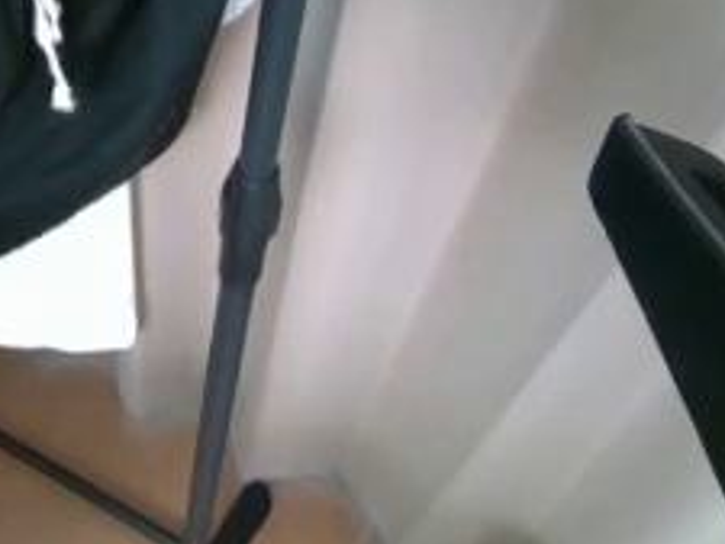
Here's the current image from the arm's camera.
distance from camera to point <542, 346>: 37.8 inches
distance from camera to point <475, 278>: 36.3 inches
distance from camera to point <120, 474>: 49.1 inches
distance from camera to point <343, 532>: 50.6 inches
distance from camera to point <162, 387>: 51.9 inches
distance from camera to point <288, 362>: 44.8 inches
